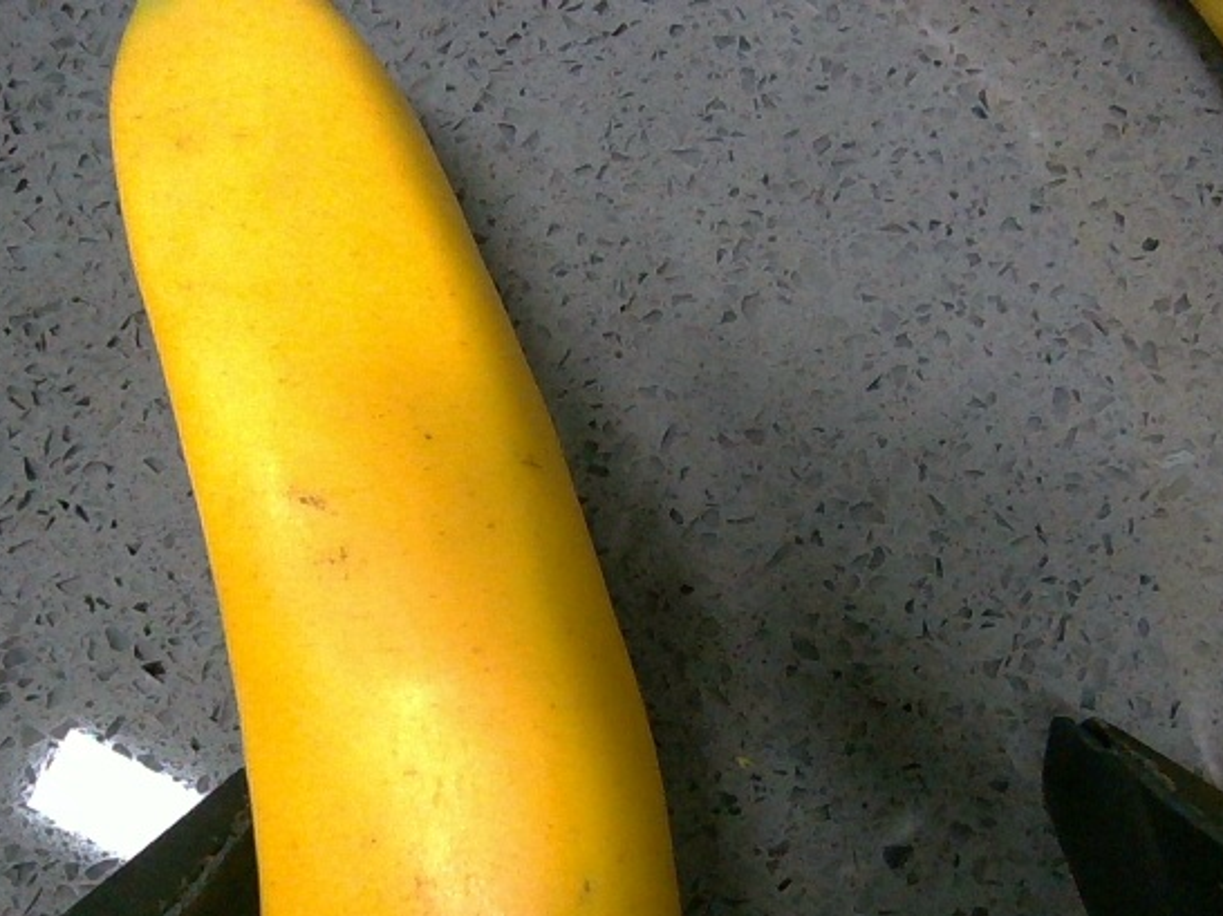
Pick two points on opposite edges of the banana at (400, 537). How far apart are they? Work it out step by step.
Physical size ≈ 3.3 cm
Opposite edges: (214, 569), (578, 508)
Size in pixels = √((578 − 214)² + (569 − 508)²) = 369 px
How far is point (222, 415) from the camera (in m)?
0.077
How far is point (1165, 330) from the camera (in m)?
0.121
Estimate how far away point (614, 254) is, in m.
0.122
